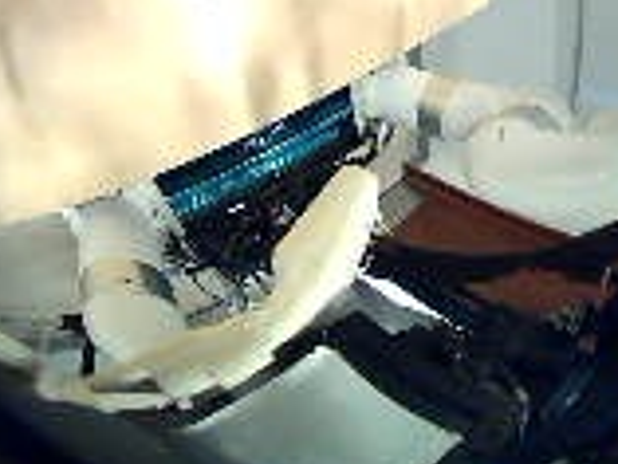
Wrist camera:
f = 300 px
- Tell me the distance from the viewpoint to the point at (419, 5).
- I'd estimate 37.1 centimetres.
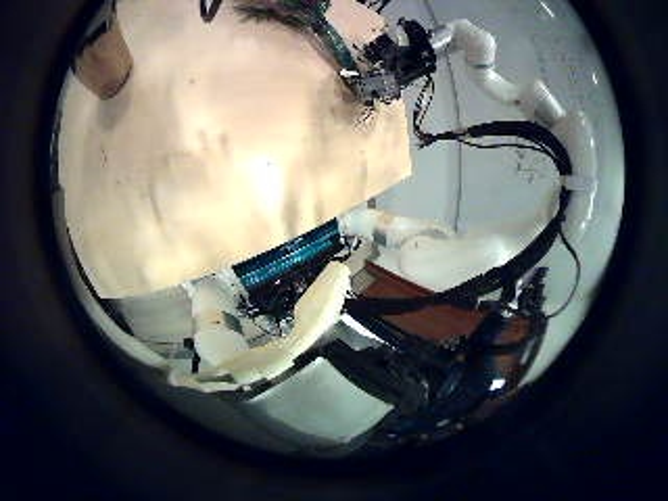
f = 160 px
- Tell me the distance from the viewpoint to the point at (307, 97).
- I'd estimate 34.9 centimetres.
